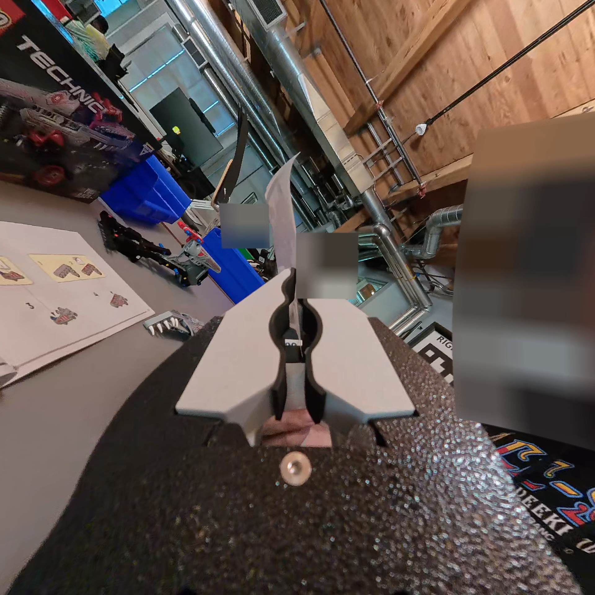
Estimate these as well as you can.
> Check whether the thin white sheet at (283, 212) lies at a greater depth than the surface at (87, 37).
(1) Yes
(2) No
2
> What's the distance to the surface at (334, 58) from the camera position?
(1) 1.80 m
(2) 0.91 m
(3) 0.46 m
(4) 3.55 m
4
> Distance of the surface at (421, 55) relative to the surface at (372, 39)?
(1) 0.79 m
(2) 0.37 m
1
> How far is the surface at (478, 76) from where the picture was taken?
(1) 4.70 m
(2) 2.27 m
2
> I need to know if the surface at (446, 91) is closer than 1 m to the camera.
(1) Yes
(2) No
2
> I'd like the distance from the camera to the surface at (372, 39).
(1) 1.72 m
(2) 2.87 m
2
> Looking at this photo, is the surface at (225, 276) or the surface at (421, 55) farther from where the picture was taken?
(1) the surface at (225, 276)
(2) the surface at (421, 55)
2
> How far apart are the surface at (334, 58) and the thin white sheet at (283, 212) in real space, point to point?
(1) 15.55 m
(2) 4.81 m
(3) 8.65 m
2
